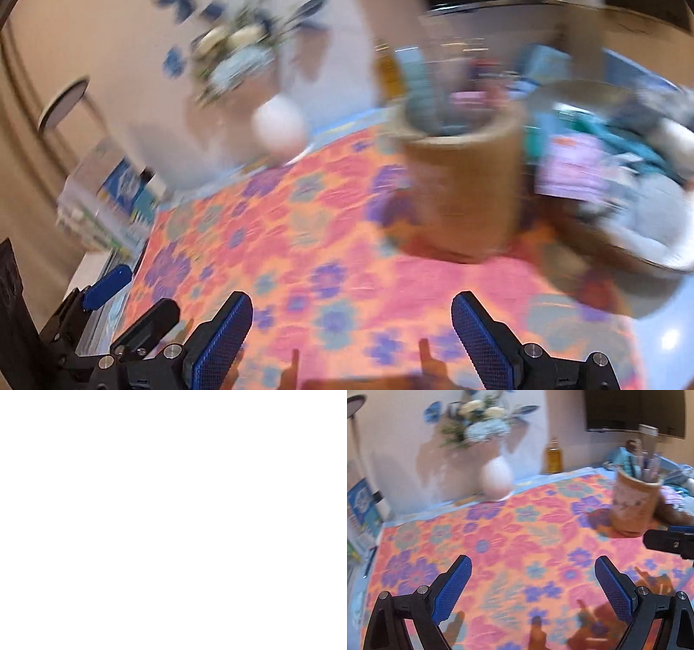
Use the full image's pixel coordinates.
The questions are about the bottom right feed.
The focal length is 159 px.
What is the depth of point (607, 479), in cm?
45.7
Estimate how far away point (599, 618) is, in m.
0.166
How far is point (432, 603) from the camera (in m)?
0.057
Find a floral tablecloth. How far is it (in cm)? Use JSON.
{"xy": [522, 536], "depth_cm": 31.5}
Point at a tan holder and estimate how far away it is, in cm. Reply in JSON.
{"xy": [634, 505], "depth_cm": 23.4}
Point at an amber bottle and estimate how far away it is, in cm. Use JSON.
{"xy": [554, 455], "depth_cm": 51.6}
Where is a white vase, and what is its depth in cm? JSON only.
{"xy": [496, 480], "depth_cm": 38.9}
